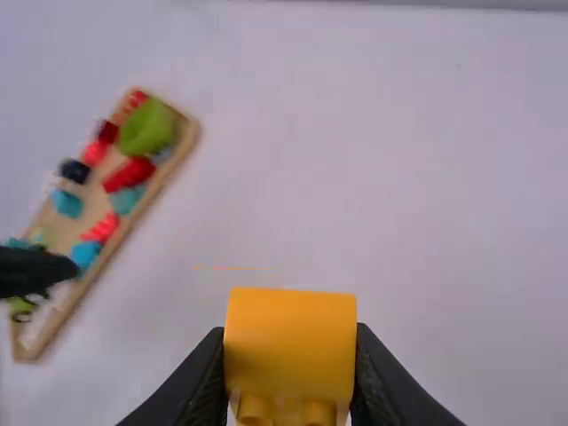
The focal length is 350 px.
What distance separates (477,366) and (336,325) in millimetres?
143

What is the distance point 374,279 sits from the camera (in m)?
0.231

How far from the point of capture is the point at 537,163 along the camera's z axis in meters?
0.205

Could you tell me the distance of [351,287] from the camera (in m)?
0.238

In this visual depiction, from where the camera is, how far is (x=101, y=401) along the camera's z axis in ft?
1.080

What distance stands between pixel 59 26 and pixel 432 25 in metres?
0.638

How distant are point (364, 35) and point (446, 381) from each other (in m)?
0.306

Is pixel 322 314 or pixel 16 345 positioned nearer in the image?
pixel 322 314

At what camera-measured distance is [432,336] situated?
19.8cm

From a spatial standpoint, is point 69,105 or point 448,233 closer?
point 448,233

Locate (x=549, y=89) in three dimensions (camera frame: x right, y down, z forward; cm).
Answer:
(16.8, -8.1, 21.9)

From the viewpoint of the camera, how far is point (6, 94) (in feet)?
1.990

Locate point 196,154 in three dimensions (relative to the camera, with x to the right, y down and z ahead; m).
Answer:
(-0.105, -0.074, 0.413)

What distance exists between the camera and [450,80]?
262 mm

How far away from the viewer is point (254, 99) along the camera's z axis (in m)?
0.395

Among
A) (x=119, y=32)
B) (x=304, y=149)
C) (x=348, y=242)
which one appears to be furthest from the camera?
(x=119, y=32)

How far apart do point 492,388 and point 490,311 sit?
3.8 centimetres
